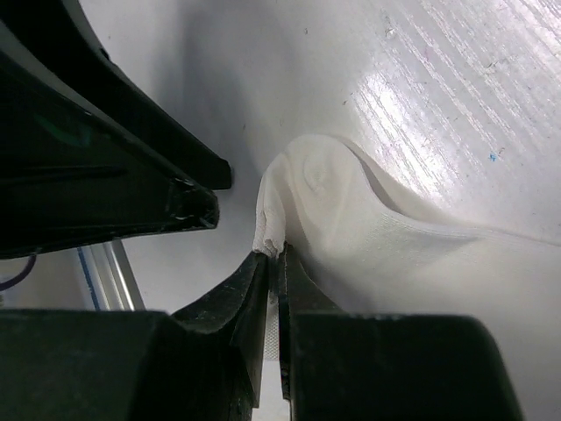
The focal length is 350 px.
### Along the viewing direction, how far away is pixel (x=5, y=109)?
Approx. 4.0 inches

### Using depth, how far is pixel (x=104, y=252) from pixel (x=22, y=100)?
Approx. 8.5 inches

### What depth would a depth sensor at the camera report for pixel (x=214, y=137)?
Approx. 7.0 inches

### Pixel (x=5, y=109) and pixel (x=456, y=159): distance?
Approx. 5.4 inches

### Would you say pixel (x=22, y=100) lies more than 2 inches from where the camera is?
Yes

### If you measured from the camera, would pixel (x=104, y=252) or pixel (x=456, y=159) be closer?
Pixel (x=456, y=159)

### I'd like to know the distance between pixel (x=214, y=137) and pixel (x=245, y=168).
Approx. 1.1 inches

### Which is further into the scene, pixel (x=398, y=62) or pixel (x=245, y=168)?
Pixel (x=245, y=168)

